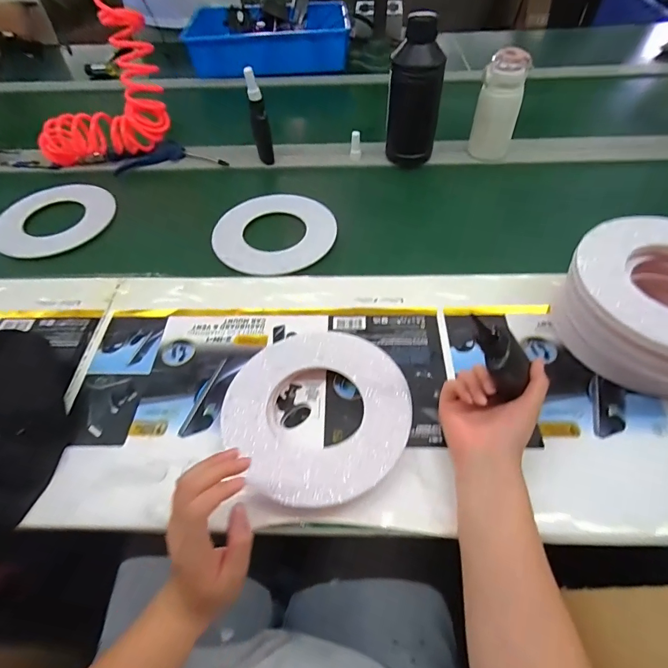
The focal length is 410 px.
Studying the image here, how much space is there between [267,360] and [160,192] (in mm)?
443

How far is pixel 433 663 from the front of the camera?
0.421m

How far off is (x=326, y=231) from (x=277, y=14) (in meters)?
0.824

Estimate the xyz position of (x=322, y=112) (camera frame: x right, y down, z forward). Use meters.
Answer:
(-0.043, -0.833, 1.554)

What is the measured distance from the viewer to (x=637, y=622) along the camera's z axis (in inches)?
14.25

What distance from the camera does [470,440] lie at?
0.388 meters

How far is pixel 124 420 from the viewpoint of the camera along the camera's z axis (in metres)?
0.468

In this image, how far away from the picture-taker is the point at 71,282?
24.10 inches

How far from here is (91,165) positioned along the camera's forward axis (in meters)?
0.789

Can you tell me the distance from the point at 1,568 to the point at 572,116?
177.1 cm

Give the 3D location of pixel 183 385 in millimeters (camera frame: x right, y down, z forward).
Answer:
(-180, 61, 493)

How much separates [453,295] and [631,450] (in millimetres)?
263

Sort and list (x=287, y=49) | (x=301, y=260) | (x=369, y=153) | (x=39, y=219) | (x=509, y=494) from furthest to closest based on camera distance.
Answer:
(x=287, y=49), (x=369, y=153), (x=39, y=219), (x=301, y=260), (x=509, y=494)

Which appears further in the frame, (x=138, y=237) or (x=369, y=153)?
(x=369, y=153)

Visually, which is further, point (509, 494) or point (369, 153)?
point (369, 153)

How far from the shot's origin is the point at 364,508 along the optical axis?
0.405 metres

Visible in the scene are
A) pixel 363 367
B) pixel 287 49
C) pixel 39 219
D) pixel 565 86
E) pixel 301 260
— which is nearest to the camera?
pixel 363 367

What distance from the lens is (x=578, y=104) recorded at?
134.3cm

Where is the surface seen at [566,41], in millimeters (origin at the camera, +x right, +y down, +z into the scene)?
(1060, -1331, 1879)

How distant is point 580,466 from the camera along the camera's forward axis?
417 mm

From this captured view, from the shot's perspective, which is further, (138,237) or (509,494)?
(138,237)

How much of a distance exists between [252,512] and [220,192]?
1.935 feet

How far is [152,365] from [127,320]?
0.090 metres
